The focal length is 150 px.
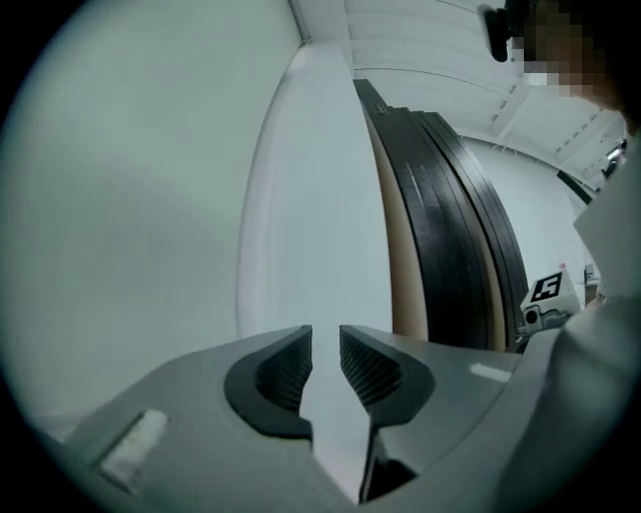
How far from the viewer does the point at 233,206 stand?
0.776 ft

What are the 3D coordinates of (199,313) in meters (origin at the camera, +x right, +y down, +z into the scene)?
(-0.180, 0.089, 0.179)

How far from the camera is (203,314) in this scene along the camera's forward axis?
0.184 meters

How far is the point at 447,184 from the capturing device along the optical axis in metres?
0.320

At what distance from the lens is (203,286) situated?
0.189 metres

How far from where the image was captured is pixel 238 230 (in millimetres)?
244

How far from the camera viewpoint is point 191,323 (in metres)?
0.169

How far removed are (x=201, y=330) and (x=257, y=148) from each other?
0.370 metres

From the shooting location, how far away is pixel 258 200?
0.257 meters

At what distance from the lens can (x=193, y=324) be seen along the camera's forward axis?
0.171 meters

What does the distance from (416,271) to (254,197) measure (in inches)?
12.57

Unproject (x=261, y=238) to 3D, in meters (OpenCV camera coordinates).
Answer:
(-0.100, -0.024, 0.242)

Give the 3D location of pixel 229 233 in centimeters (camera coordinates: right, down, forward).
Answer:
(-15.4, -3.3, 23.0)

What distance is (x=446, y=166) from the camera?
0.332 meters

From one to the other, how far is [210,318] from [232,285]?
2.48 inches
